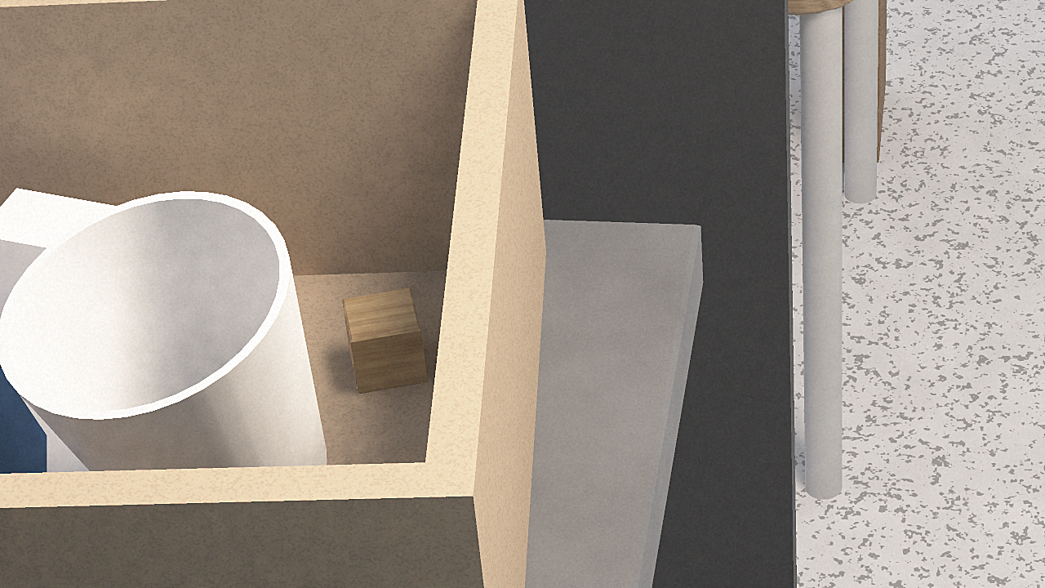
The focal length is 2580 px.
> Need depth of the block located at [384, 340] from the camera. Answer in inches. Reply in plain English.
Depth: 33.8 inches.
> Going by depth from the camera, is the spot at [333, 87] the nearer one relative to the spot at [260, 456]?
no
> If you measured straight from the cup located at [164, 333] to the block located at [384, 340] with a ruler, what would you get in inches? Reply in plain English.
My estimate is 3.7 inches.
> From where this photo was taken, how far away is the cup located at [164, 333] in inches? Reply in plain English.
It's roughly 31.1 inches from the lens.
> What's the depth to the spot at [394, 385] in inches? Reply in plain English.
It's roughly 34.3 inches from the lens.
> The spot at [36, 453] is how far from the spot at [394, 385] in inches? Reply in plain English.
~5.2 inches
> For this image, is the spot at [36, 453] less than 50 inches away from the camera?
yes
